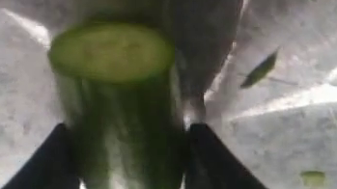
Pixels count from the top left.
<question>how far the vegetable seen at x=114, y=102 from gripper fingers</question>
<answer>The fingertips are 32 mm from the vegetable seen at x=114, y=102.</answer>
